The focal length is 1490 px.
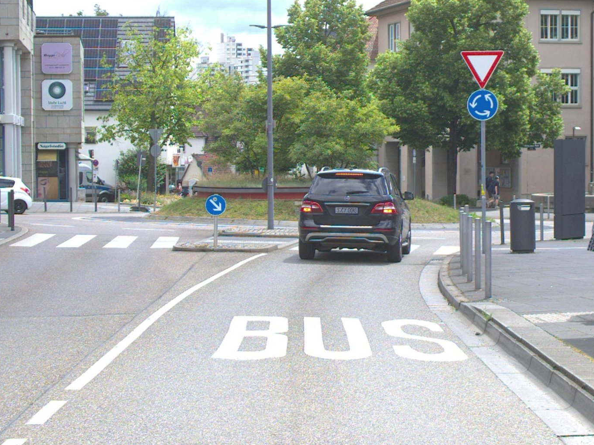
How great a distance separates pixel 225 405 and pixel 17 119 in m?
55.7

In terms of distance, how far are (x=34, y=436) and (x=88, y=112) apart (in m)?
68.9

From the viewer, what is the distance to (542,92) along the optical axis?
74.1 m

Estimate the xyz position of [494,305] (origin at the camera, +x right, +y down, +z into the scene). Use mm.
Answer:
(2307, 967, 17423)

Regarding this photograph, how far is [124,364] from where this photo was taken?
12410mm

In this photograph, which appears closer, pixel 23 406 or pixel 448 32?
pixel 23 406

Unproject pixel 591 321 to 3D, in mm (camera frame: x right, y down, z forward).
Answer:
(2917, 971, 14751)

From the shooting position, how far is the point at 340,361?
1284cm

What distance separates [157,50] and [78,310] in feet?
202

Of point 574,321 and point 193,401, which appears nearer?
point 193,401

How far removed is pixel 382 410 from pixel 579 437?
59.3 inches

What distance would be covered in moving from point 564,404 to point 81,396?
342 centimetres

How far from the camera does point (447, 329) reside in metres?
15.9

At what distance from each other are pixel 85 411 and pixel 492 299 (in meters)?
9.03

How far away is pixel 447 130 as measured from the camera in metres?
71.9

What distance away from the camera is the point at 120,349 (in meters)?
13.4

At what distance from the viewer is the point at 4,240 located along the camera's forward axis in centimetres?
3253

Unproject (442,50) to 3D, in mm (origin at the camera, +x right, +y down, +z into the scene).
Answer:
(7079, -8327, 72322)

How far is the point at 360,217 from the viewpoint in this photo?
88.6 ft

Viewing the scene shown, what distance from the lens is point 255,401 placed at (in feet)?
34.2

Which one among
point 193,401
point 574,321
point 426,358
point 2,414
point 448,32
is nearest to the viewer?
point 2,414

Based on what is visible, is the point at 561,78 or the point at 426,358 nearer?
the point at 426,358

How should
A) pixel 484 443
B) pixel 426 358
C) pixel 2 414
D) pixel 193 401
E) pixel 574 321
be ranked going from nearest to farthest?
1. pixel 484 443
2. pixel 2 414
3. pixel 193 401
4. pixel 426 358
5. pixel 574 321
